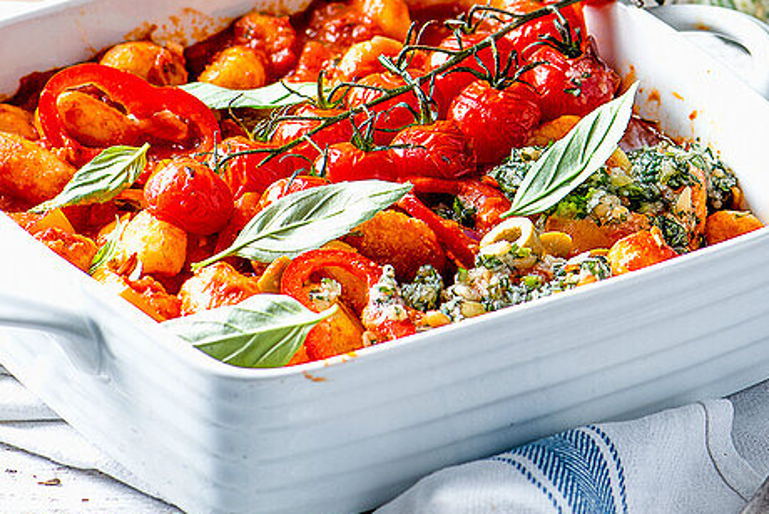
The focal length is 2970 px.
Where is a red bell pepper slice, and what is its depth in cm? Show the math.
Pixel: (131, 104)
Edge pixels: (42, 91), (216, 119)
Size in the image = sqrt((216 - 42)^2 + (119 - 91)^2) = 176 px
Real size ≈ 5.3 cm
Distance from the camera = focal length * real size / size in the image = 2970 * 5.3 / 176 = 89.4 cm
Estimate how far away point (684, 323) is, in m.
0.802
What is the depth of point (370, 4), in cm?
95.3
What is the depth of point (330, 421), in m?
0.760
